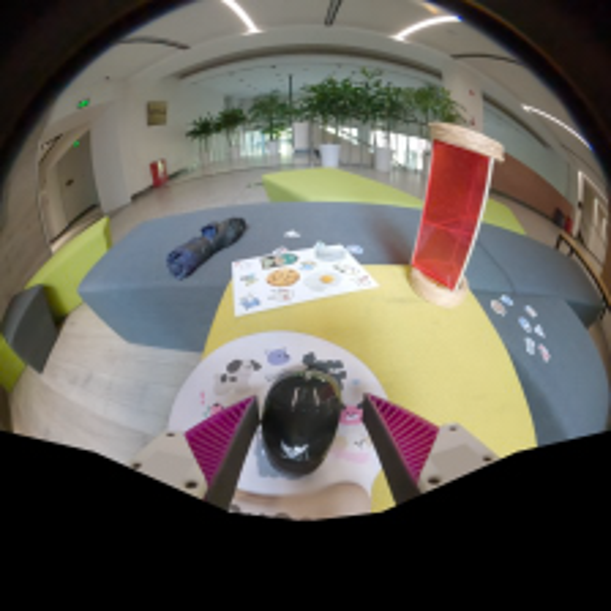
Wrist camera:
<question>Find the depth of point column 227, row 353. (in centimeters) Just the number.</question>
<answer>26.2</answer>
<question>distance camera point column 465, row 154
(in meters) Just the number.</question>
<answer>0.187</answer>
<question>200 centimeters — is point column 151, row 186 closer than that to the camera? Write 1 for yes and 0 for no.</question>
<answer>0</answer>
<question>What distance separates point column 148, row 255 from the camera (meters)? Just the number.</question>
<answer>0.584</answer>
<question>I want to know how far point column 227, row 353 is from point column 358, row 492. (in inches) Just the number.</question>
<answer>7.9</answer>
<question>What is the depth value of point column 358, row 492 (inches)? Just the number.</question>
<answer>5.5</answer>
